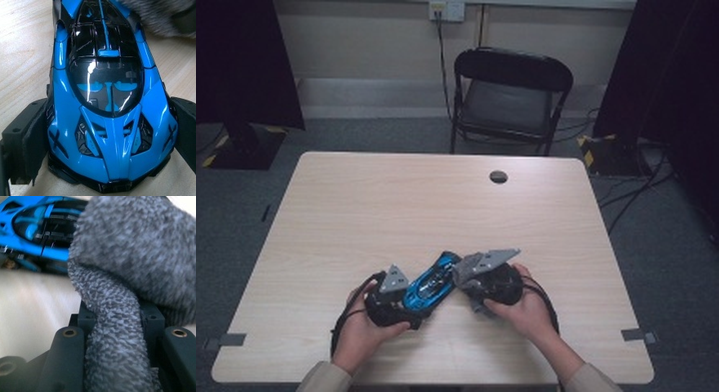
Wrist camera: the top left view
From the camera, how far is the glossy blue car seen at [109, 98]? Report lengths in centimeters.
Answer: 8.4 centimeters
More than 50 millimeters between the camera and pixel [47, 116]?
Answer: yes
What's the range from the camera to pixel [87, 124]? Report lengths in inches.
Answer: 3.1 inches
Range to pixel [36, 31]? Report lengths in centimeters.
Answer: 15.1 centimeters
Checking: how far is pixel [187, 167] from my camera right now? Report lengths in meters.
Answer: 0.106 meters
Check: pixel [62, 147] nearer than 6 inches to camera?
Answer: yes
